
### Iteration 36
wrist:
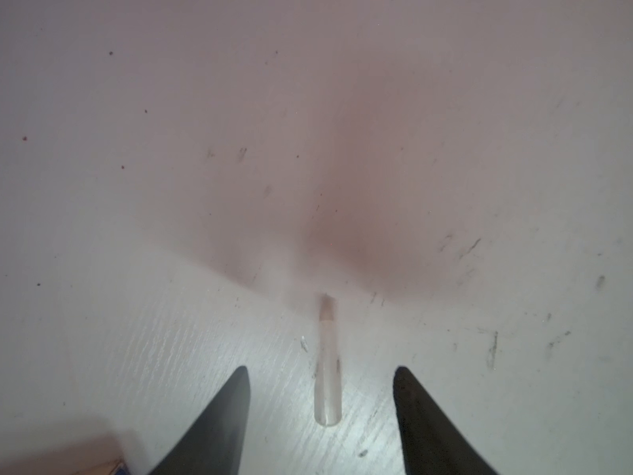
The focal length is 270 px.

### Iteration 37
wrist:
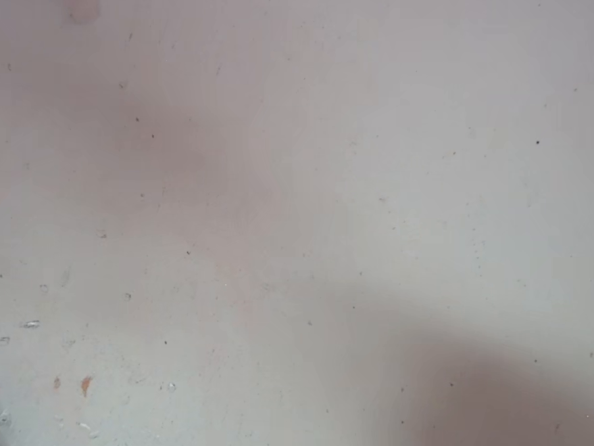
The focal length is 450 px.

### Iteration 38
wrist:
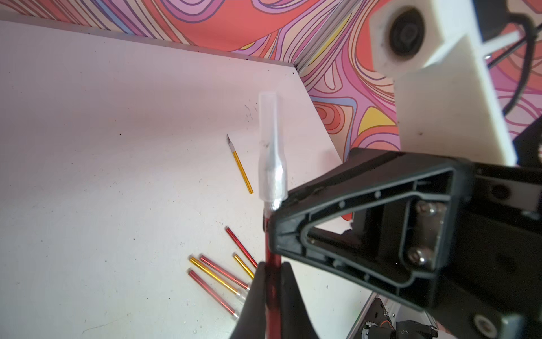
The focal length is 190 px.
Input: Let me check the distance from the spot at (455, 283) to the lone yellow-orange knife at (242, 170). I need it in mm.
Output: 357 mm
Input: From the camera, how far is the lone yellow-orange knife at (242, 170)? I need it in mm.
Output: 408 mm
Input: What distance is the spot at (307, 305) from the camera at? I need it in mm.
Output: 379 mm
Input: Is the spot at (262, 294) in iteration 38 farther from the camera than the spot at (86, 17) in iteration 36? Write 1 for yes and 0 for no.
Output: 0
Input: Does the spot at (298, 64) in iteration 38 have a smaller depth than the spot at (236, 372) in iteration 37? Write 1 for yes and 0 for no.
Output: 0
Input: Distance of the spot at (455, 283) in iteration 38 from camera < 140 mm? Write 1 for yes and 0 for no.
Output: 1
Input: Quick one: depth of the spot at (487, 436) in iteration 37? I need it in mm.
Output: 297 mm
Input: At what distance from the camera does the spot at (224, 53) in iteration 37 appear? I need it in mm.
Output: 230 mm
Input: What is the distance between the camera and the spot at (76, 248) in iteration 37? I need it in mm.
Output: 185 mm
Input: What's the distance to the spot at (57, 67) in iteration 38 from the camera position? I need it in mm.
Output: 294 mm
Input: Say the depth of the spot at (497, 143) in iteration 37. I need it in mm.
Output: 319 mm
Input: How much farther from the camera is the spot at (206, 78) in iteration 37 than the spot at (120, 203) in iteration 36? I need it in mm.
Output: 105 mm
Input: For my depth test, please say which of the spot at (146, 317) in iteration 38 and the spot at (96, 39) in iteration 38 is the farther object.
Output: The spot at (96, 39) in iteration 38
